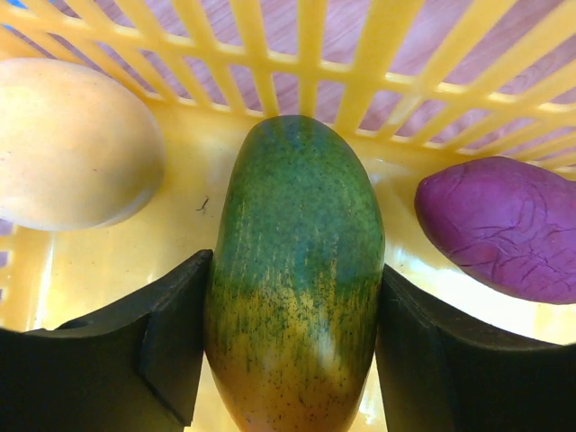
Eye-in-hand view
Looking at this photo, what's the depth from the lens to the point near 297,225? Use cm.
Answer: About 9.8 cm.
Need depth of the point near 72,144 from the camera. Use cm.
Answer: About 10.9 cm.
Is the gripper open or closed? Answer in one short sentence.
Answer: The gripper's fingers are apart, on either side of an object.
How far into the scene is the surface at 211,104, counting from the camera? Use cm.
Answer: About 14.7 cm.
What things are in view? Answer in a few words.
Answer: Green-orange fruit, purple object, pale round object, yellow basket, black gripper fingers
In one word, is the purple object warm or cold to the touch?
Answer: Unknown
